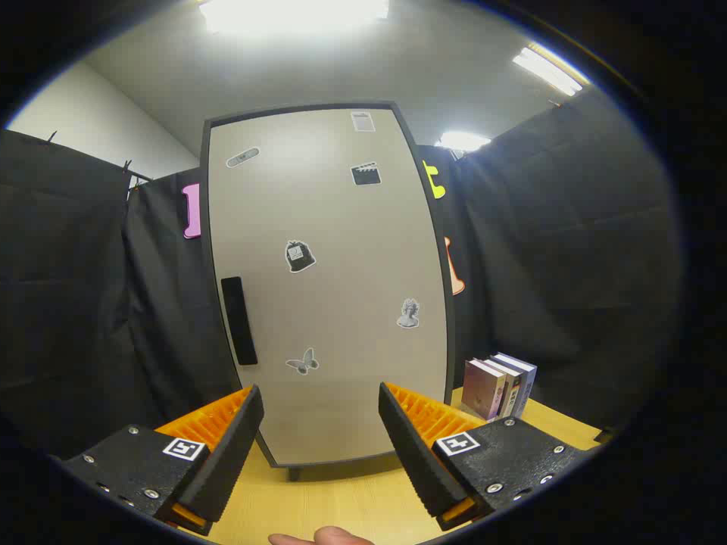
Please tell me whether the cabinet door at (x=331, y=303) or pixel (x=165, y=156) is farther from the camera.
Pixel (x=165, y=156).

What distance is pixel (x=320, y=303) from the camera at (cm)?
31.3 cm.

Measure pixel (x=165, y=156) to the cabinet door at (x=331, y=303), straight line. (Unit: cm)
226.1 cm.

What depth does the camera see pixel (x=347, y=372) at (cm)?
31.9 cm.

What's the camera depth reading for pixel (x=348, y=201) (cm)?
32.4 cm.

